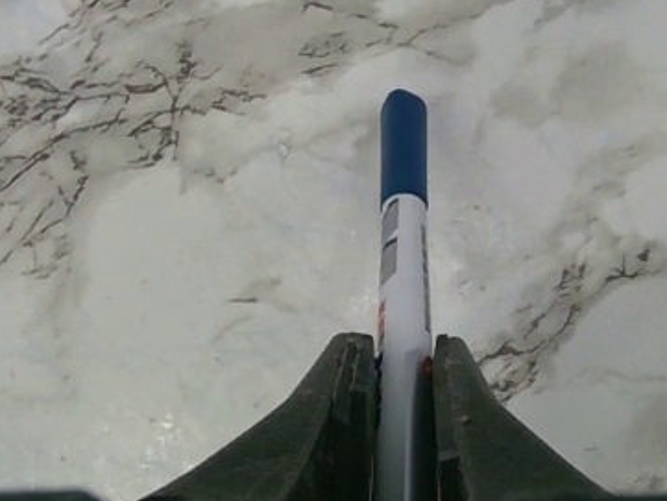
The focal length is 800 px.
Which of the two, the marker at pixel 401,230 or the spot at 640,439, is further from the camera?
the spot at 640,439
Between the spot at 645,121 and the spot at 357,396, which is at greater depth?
the spot at 645,121
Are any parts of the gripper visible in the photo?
Yes, they are.
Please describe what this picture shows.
Two dark gripper jaws hold a white marker with a blue cap above a pale, marble-patterned surface with dark veins.
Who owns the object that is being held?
The owner of the object cannot be determined from the photo.
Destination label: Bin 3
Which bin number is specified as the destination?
The specified destination is bin 3.
